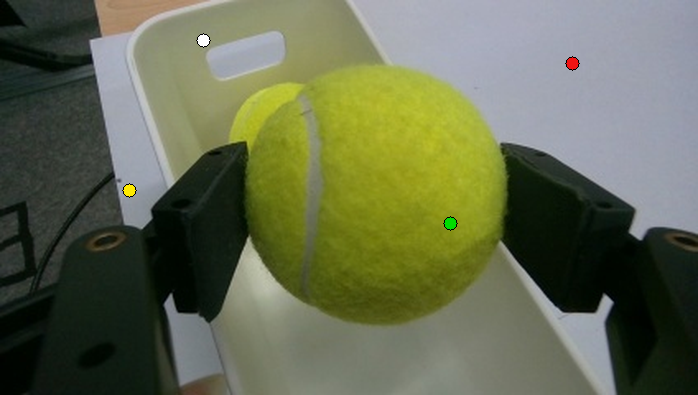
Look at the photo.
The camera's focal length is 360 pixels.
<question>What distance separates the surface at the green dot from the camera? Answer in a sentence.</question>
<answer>It's 8.0 cm away.</answer>
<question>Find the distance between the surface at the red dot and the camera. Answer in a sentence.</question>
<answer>The camera is 28.6 cm from the surface at the red dot.</answer>
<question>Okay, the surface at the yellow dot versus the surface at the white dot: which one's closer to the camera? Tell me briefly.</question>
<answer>Should be the surface at the white dot.</answer>
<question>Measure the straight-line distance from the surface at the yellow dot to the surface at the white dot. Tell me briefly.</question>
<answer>Approximately 11.2 cm.</answer>
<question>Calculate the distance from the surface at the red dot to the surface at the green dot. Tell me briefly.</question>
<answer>approx 28.3 cm</answer>
